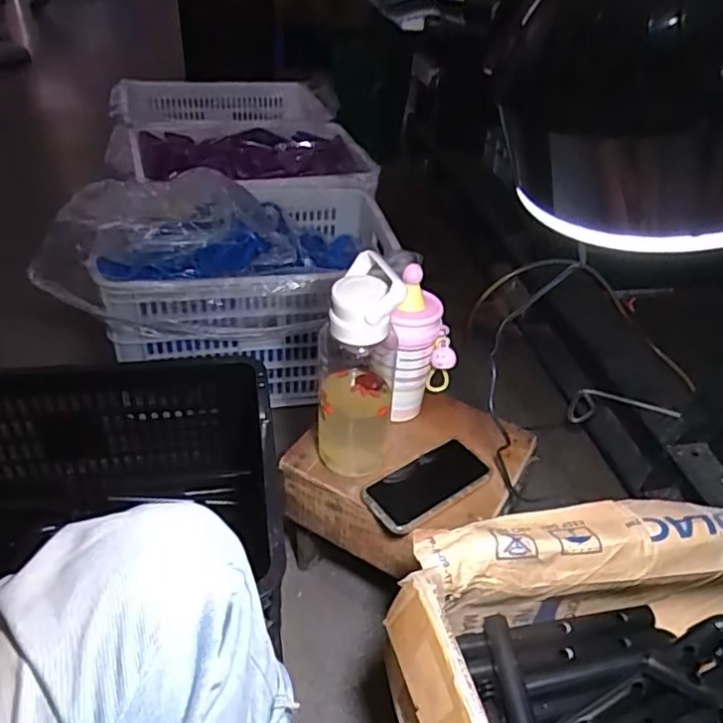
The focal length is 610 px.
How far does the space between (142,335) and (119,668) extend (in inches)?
26.90

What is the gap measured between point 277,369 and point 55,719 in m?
0.79

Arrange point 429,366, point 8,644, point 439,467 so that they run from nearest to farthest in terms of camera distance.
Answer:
1. point 8,644
2. point 429,366
3. point 439,467

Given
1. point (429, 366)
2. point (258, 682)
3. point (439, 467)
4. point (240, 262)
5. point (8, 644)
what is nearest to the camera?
point (8, 644)

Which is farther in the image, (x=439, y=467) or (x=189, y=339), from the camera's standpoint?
(x=189, y=339)

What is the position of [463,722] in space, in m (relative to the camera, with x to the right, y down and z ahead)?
(0.075, 0.265, 0.447)

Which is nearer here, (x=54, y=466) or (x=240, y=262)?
(x=54, y=466)

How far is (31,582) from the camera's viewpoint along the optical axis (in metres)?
0.41

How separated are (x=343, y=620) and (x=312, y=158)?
39.08 inches

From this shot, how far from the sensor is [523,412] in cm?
123.1

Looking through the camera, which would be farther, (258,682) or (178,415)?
(178,415)

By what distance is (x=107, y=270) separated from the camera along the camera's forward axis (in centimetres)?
95.6

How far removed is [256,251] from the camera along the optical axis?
1.04 meters

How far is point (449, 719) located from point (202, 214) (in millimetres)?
770

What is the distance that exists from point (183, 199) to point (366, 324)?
541 mm

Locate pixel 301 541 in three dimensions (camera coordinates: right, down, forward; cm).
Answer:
(-8.8, 26.5, 89.7)

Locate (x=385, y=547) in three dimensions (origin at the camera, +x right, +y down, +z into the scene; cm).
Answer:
(3.0, 23.2, 75.8)

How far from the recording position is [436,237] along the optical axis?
5.254ft

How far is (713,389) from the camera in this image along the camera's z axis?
84.6 centimetres

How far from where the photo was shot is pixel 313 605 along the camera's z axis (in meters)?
0.90

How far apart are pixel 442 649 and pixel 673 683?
230 mm

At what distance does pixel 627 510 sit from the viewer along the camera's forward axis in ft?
1.99

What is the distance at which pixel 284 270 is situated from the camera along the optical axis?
3.314 feet
